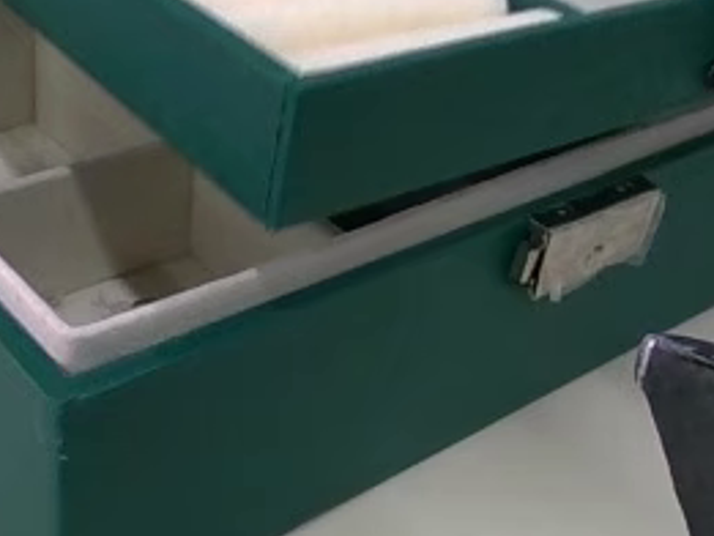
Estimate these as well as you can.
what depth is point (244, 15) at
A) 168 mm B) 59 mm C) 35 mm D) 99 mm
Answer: A)
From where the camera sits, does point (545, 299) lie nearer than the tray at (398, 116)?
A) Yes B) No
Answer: B)
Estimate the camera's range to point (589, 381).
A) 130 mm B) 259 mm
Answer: B)
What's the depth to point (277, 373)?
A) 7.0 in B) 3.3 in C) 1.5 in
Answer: A)
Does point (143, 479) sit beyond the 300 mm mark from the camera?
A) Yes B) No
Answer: B)
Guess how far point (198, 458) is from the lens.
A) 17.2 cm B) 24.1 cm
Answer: A)
